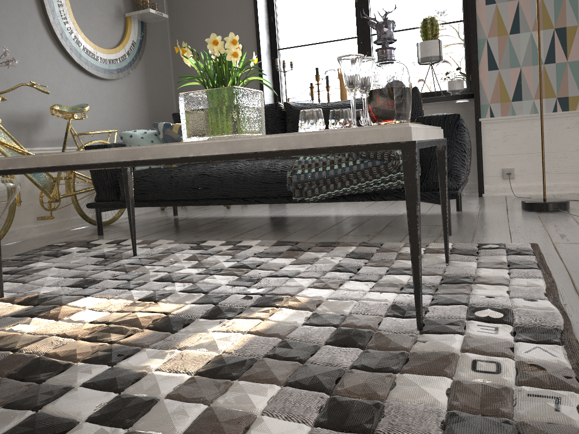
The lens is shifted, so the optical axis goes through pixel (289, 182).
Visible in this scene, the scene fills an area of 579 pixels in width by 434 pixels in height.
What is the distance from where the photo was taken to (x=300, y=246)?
2.27 m

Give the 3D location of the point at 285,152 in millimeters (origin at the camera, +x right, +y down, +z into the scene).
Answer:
(-11, -77, 1257)

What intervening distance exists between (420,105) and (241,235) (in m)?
1.34

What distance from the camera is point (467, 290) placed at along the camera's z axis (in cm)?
146

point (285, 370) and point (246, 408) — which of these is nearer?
point (246, 408)

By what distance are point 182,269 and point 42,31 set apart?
2.40 m

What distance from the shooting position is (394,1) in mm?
33963

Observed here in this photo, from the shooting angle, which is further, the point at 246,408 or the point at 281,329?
the point at 281,329

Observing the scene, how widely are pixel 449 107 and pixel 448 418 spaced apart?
3684 millimetres

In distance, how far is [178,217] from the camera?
3.85m

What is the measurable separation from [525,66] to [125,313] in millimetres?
3363

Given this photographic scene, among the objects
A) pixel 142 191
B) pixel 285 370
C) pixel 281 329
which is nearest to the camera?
pixel 285 370

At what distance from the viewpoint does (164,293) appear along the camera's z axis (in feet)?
5.43

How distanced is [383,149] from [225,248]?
4.52 feet

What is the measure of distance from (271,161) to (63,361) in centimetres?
187

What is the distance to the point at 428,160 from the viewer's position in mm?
2393

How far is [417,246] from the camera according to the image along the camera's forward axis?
1158 millimetres

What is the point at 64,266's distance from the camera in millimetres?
2201

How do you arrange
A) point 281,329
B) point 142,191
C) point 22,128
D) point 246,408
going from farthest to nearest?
point 22,128 > point 142,191 > point 281,329 > point 246,408

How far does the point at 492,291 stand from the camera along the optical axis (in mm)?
1428

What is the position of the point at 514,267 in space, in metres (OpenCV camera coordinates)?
(0.76, 0.28, 1.68)

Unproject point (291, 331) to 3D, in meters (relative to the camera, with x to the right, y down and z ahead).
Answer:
(0.00, 0.37, 1.23)

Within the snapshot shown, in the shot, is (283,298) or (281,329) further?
(283,298)
